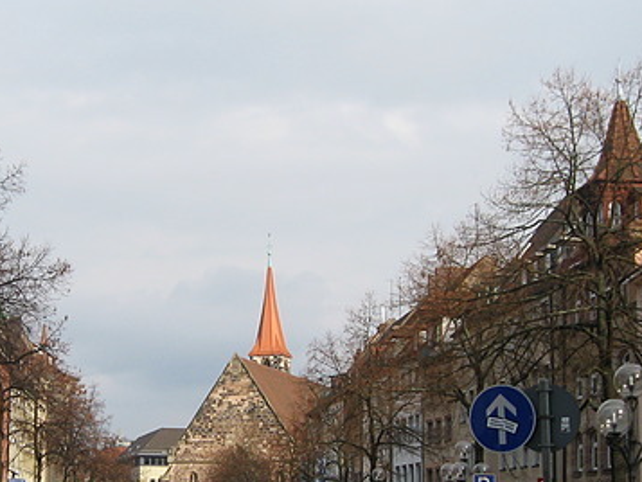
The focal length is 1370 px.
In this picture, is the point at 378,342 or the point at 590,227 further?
the point at 378,342

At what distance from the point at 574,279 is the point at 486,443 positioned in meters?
18.1

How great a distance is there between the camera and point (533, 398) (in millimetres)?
12432

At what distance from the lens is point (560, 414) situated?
11980mm

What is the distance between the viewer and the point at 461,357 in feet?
116

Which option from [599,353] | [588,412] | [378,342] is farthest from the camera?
[588,412]

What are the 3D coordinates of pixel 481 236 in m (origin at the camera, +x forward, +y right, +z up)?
(31.56, 3.57, 0.08)

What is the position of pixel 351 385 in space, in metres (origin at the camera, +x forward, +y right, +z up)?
(52.35, 1.16, -5.50)

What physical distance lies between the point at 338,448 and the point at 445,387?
29.2 meters

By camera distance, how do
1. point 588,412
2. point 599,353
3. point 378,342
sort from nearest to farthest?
1. point 599,353
2. point 378,342
3. point 588,412

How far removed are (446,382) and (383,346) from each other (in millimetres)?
2402

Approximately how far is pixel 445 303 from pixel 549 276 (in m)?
2.25

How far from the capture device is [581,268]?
31066mm

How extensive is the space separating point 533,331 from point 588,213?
3.60 metres

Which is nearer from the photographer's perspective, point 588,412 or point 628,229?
point 628,229

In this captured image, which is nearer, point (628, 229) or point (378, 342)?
point (628, 229)

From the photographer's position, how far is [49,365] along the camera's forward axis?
130 ft

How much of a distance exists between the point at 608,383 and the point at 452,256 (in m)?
9.46

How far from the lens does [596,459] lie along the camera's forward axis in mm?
57179

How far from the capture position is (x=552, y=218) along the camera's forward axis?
3139 centimetres

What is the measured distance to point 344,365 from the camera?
2489 inches

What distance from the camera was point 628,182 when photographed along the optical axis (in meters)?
30.7

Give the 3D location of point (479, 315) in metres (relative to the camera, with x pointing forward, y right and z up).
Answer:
(30.02, 3.37, -1.62)
